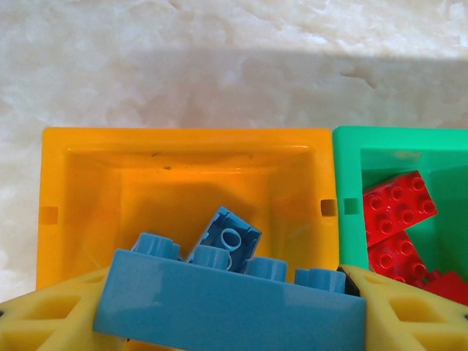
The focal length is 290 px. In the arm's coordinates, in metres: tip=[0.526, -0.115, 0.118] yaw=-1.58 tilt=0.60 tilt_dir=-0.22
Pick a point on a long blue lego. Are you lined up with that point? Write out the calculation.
Long blue lego: pixel (226, 303)
Spot straight below the gripper: (231, 282)
Offset right in the picture ≈ -0.004 m
Offset up in the picture ≈ 0.000 m
Picture right, in the arm's axes = (cos(yaw), sin(yaw)) = (cos(-1.58), sin(-1.58)) = (-0.009, -1.000)
Picture up, in the arm's axes = (-sin(yaw), cos(yaw)) = (1.000, -0.009)
Move = offset right × picture right + offset up × picture up = -0.004 × (-0.009, -1.000) + 0.000 × (1.000, -0.009) = (0.000, 0.004) m
Target = tip + move = (0.526, -0.115) + (0.000, 0.004) = (0.526, -0.111) m
Length of the move = √(0.000² + 0.004²) = 0.004 m
Lined up (within 0.02 m)? 0.004 < 0.02, so yes
